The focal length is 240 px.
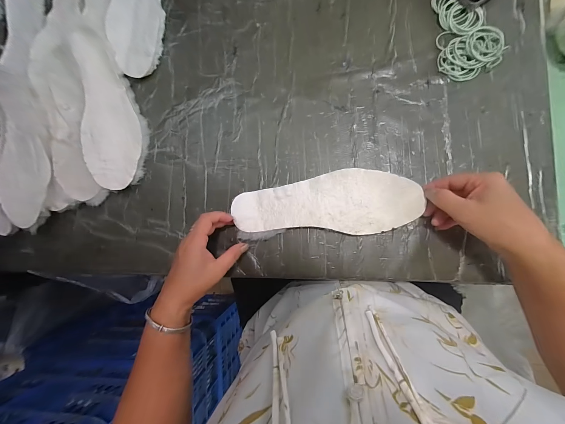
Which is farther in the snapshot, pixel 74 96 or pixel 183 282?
pixel 74 96

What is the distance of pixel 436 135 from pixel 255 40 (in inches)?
12.93

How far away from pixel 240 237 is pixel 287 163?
13.9 cm

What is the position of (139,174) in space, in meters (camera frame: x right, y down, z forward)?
(-0.246, -0.066, 0.413)

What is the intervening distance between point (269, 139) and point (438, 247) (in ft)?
0.977

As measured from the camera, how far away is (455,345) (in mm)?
198

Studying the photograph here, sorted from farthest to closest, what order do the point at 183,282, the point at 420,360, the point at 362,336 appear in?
the point at 183,282
the point at 362,336
the point at 420,360

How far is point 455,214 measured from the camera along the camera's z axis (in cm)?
28.3

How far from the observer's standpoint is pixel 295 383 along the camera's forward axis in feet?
0.689

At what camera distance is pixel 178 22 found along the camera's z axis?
1.414 ft

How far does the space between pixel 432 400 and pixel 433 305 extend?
0.168 meters

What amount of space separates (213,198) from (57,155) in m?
0.280

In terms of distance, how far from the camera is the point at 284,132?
1.269ft

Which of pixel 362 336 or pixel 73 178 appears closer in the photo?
pixel 362 336

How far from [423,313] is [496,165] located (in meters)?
0.225

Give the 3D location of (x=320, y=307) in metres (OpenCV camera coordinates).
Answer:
(0.042, 0.103, 0.259)

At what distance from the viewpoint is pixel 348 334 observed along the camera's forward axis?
0.222 metres

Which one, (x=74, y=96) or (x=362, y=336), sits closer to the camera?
(x=362, y=336)

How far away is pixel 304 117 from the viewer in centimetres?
38.3

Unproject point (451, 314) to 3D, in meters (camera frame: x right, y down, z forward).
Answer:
(0.217, 0.132, 0.307)

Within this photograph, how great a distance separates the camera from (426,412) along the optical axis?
169mm

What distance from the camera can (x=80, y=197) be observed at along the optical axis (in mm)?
404

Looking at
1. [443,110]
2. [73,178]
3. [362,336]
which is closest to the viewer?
[362,336]
